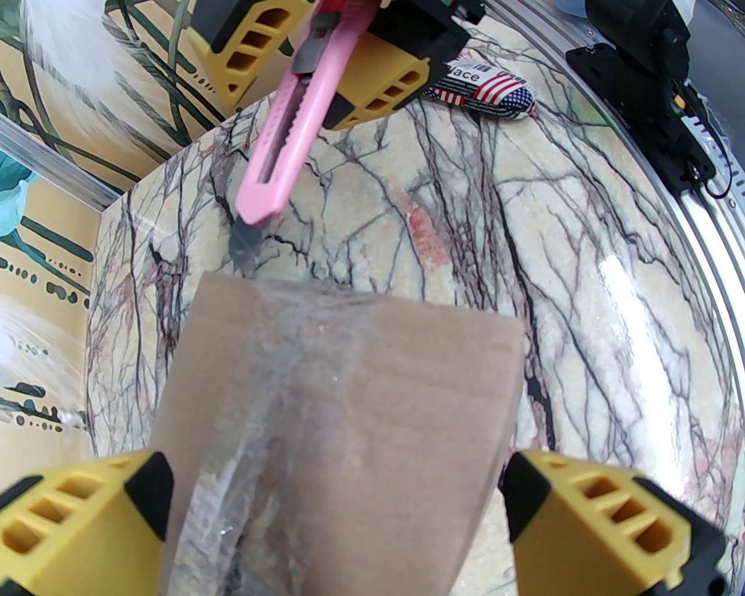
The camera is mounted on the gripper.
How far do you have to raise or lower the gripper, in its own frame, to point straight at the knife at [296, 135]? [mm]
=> Up: 70 mm
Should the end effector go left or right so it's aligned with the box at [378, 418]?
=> Right
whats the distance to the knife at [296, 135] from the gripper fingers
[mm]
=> 110 mm
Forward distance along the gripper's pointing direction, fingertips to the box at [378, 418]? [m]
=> 0.017 m
